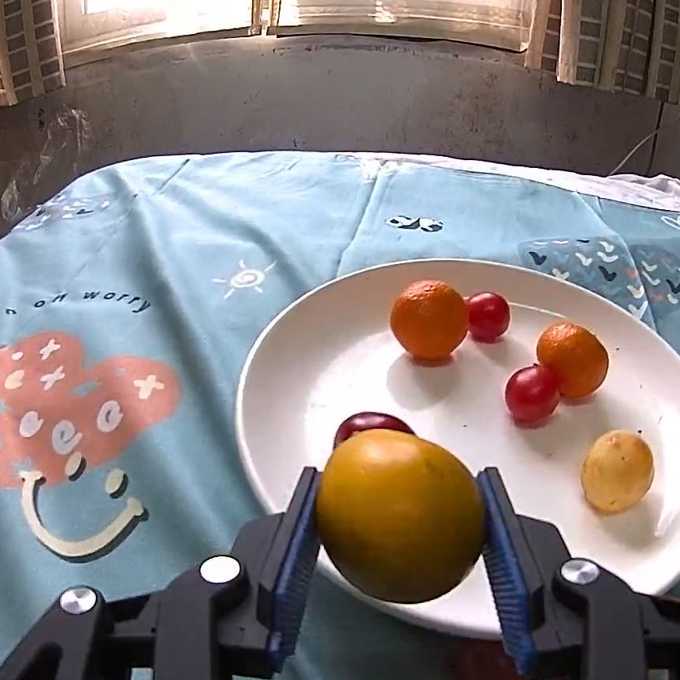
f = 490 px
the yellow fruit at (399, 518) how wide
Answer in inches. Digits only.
1.5

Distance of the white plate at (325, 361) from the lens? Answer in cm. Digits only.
27.9

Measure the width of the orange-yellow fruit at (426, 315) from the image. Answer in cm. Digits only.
4.6

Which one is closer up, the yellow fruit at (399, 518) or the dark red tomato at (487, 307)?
yellow fruit

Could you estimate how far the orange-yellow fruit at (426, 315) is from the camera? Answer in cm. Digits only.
27.4

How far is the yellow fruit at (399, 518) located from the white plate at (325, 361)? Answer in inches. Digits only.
7.6

